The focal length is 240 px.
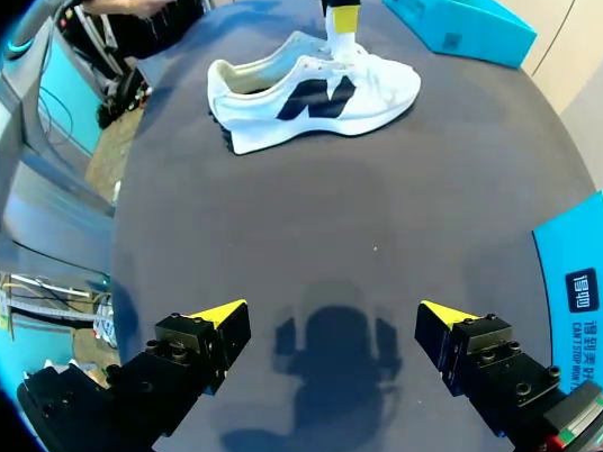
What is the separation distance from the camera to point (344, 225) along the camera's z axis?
26.0cm

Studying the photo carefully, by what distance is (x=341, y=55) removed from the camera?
22.2 centimetres

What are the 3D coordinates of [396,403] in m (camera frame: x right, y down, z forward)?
(0.096, 0.198, 0.191)

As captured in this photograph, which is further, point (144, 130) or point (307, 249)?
point (144, 130)

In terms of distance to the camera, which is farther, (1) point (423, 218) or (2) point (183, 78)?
(2) point (183, 78)

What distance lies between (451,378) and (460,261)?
205 mm

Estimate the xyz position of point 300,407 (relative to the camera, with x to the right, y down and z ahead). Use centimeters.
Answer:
(-0.9, 20.1, 20.6)

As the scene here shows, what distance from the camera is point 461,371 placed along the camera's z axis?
0.196 ft

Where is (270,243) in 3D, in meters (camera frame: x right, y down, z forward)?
(-0.035, 0.020, 0.266)

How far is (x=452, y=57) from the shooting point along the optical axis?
0.335 m

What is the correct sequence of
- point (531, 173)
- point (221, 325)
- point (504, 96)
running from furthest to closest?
point (504, 96)
point (531, 173)
point (221, 325)

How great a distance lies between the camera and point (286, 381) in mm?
218

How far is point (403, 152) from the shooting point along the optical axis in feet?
0.912

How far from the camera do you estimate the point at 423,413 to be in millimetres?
180

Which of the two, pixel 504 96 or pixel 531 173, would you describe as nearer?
pixel 531 173

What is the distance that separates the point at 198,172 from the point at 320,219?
0.622 ft

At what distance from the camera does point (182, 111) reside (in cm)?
36.5

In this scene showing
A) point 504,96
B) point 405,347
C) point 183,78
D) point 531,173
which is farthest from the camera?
point 183,78

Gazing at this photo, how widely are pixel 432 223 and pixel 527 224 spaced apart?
0.166 metres

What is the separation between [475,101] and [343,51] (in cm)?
27.0

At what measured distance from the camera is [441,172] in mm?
262

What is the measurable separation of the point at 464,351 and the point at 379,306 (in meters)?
0.172

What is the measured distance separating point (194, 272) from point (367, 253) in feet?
0.682
